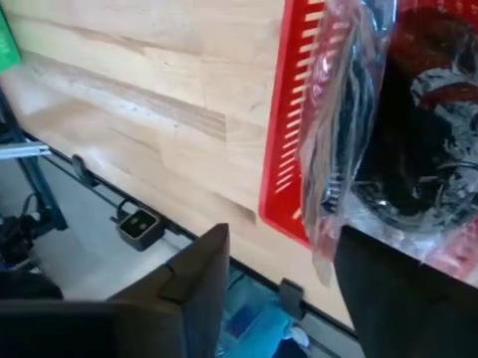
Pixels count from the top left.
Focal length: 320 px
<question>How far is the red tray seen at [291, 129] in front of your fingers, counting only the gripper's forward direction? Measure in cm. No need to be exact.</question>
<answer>Still 8 centimetres.</answer>
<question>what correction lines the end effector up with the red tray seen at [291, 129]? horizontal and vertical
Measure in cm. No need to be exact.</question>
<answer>1 centimetre right and 2 centimetres up should do it.</answer>
